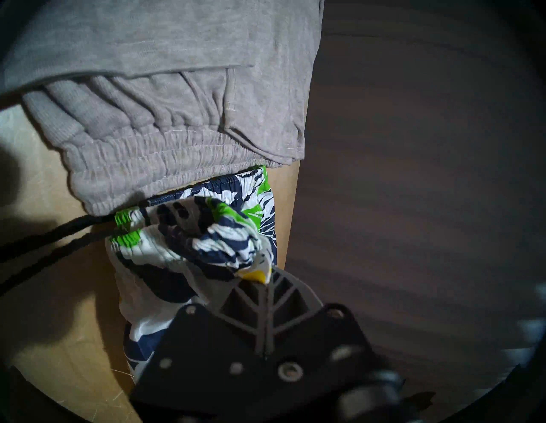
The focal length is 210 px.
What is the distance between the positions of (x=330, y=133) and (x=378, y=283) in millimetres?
702

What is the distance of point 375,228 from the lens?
0.851 metres

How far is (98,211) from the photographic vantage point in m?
0.106

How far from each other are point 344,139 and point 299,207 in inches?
14.00

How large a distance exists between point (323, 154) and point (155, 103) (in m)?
0.842

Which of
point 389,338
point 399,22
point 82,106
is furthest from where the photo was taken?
point 389,338

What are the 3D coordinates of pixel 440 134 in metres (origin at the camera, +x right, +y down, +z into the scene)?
(0.644, -0.284, 0.678)

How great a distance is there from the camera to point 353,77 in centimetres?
76.3

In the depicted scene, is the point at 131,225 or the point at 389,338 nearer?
the point at 131,225

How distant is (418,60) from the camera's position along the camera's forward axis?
644 millimetres

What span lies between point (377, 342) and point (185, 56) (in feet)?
4.333

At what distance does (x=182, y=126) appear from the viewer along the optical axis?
143mm

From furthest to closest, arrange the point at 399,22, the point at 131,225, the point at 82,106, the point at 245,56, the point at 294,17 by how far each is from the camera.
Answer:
the point at 399,22 → the point at 294,17 → the point at 245,56 → the point at 131,225 → the point at 82,106

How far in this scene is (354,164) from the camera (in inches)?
32.94

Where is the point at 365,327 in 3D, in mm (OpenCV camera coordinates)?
(495, 601, 986)

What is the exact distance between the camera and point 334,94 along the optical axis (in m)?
0.809

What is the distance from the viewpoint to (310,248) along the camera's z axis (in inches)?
39.52

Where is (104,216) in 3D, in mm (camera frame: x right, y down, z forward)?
(-103, 4, 119)

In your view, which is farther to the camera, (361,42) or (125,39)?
(361,42)

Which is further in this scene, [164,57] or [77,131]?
[164,57]

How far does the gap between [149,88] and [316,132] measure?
85.1 cm

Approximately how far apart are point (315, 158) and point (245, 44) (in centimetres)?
76.5

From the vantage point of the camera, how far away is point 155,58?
0.357 feet
